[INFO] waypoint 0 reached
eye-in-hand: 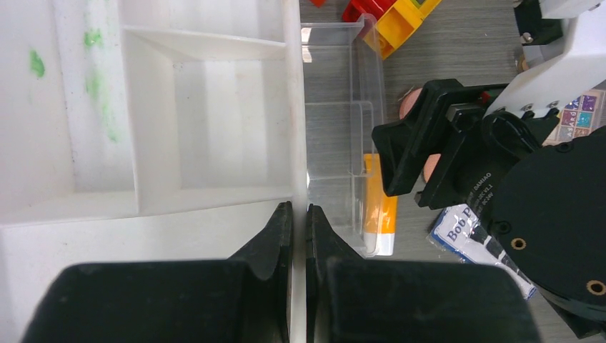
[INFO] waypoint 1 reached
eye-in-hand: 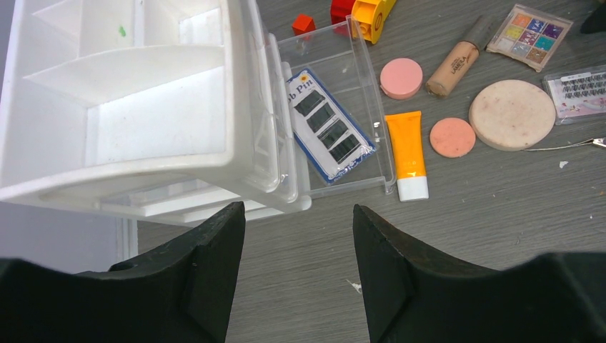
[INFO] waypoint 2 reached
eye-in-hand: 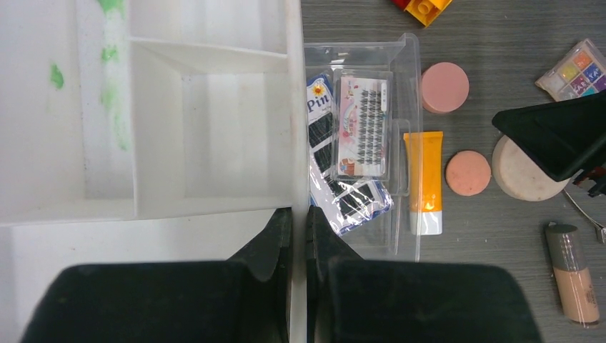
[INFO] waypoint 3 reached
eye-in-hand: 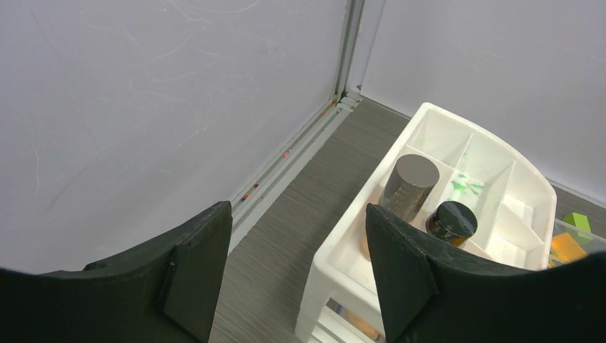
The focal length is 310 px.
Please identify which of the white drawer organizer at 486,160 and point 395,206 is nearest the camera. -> point 395,206
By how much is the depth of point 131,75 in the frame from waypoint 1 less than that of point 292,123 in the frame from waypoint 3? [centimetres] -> 42.2 centimetres
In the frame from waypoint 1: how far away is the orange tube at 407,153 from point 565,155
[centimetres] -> 17.7 centimetres
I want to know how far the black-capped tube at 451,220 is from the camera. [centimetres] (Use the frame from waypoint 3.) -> 21.6 centimetres
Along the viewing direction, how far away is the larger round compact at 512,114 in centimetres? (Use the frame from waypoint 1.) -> 36.9 centimetres
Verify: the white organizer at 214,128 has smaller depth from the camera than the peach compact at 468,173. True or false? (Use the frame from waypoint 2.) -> true
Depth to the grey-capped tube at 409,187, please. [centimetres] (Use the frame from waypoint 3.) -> 20.2 centimetres
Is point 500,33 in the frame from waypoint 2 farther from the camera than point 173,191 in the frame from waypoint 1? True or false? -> true
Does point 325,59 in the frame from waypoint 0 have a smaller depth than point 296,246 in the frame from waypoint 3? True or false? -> true
